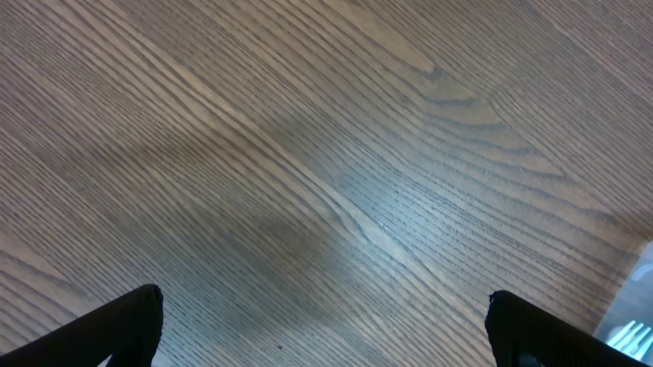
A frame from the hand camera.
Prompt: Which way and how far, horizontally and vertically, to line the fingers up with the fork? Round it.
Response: 9 inches to the right, then 6 inches down

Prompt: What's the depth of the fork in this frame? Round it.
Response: 10 inches

